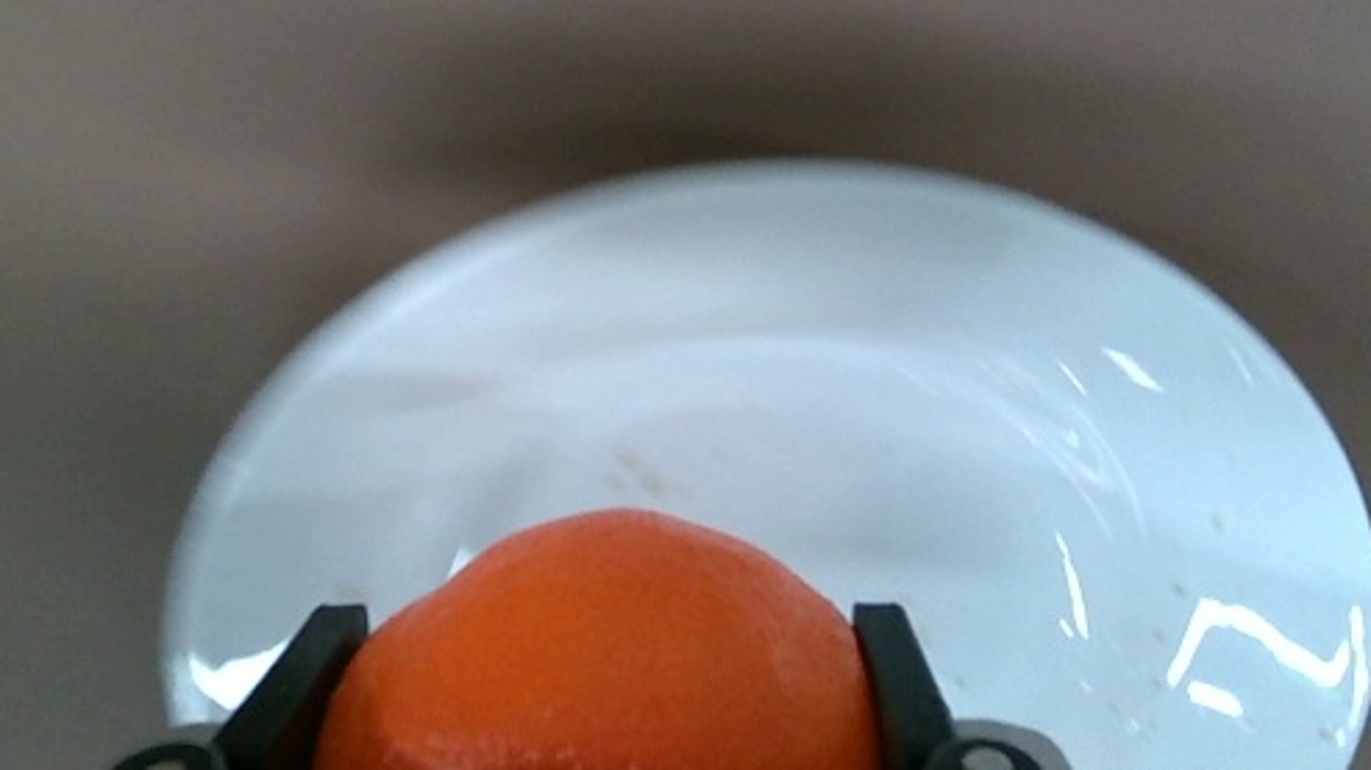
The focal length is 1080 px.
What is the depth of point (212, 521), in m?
0.192
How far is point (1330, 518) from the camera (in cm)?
21.1
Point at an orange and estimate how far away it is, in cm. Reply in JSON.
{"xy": [621, 707], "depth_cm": 11.5}
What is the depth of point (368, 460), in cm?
20.6
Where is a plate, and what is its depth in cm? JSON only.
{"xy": [924, 382], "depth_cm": 21.3}
